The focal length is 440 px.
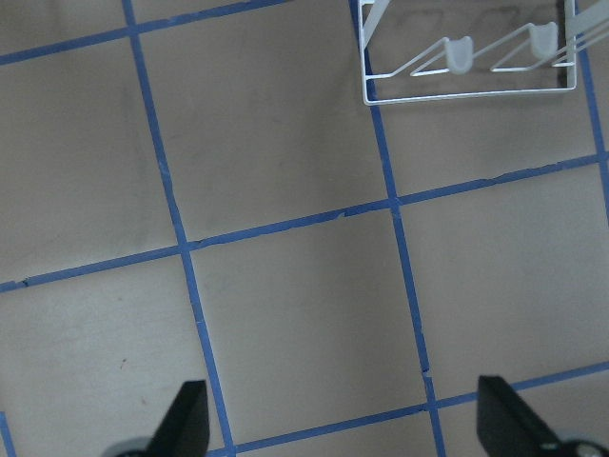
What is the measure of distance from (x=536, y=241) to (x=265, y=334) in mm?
324

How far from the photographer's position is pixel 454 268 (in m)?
0.500

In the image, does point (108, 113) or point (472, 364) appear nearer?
point (108, 113)

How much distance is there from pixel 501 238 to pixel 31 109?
53.6cm

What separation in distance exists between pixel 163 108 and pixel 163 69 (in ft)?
0.136

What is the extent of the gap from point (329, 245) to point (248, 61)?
21.8 centimetres

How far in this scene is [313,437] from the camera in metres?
0.512

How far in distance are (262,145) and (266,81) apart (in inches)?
2.70

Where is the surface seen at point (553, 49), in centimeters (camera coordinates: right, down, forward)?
(18.3, -13.3, 32.7)

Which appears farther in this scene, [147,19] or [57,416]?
[57,416]

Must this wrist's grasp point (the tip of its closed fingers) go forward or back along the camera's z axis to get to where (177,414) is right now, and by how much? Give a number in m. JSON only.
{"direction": "back", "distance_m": 0.038}

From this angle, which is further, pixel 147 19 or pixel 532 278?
pixel 532 278

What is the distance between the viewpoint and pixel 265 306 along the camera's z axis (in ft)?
1.636

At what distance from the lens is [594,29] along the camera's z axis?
1.508 ft

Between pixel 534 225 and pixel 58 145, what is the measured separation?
533 mm

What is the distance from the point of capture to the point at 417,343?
1.661 ft

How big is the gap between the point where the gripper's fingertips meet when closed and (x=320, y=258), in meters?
0.337

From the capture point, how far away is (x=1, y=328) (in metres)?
0.493

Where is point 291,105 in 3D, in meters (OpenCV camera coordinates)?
(-0.016, -0.134, 0.482)

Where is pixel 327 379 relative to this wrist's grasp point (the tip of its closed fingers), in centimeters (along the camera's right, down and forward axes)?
(1.3, 11.5, 34.7)

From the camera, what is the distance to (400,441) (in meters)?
0.515

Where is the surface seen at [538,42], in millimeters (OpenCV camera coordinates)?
(172, -139, 328)

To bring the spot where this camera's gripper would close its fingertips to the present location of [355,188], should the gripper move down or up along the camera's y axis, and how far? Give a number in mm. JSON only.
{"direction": "up", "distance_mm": 103}

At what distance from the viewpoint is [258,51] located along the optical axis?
0.477 m

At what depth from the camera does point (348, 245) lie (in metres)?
0.496
